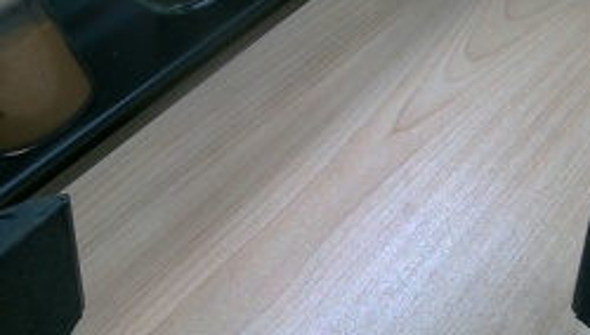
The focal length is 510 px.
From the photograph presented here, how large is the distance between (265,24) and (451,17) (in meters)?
0.084

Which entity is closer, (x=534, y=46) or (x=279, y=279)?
(x=279, y=279)

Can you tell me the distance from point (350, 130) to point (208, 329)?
8.1 cm

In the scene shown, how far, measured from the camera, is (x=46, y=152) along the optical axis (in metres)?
0.177

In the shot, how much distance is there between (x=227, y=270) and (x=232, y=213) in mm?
22

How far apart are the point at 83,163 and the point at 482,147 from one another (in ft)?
0.466

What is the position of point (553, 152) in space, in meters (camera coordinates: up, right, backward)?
(0.004, 0.073, -0.147)

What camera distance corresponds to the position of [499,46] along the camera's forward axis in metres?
0.191

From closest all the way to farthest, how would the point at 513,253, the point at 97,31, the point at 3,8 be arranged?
the point at 513,253, the point at 3,8, the point at 97,31

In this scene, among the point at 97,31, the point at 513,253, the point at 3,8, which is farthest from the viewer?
the point at 97,31

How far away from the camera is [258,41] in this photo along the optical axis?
9.26 inches

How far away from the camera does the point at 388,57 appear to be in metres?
0.201

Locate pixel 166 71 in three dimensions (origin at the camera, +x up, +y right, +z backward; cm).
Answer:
(3.8, -5.1, -20.2)

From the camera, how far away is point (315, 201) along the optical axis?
6.07 inches

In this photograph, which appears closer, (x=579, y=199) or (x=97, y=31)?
(x=579, y=199)

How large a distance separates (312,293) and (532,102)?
94mm

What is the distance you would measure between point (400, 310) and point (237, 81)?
0.126 metres

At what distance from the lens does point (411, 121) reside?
171mm

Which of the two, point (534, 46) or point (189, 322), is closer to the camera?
point (189, 322)

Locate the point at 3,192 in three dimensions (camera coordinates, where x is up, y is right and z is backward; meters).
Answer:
(-0.008, -0.099, -0.168)

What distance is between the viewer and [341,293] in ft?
0.422

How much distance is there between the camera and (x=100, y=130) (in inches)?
7.30

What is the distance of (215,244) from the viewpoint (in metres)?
0.151
